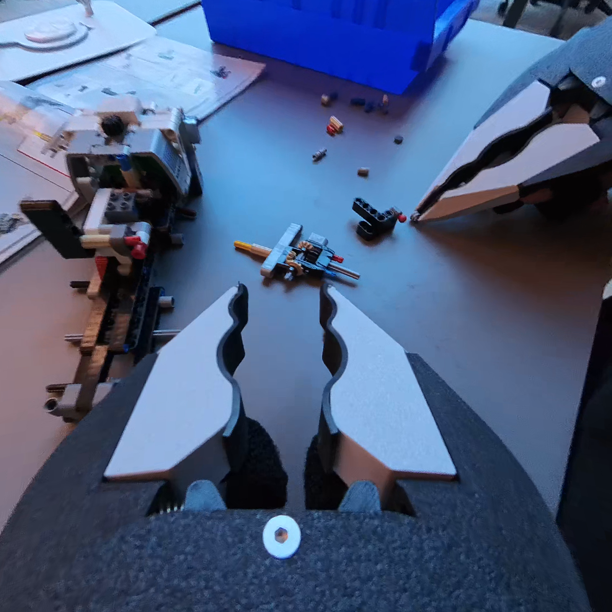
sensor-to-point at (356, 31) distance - 33 centimetres
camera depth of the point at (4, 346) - 18 centimetres
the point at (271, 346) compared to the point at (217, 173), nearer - the point at (271, 346)
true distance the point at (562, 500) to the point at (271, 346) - 17 centimetres
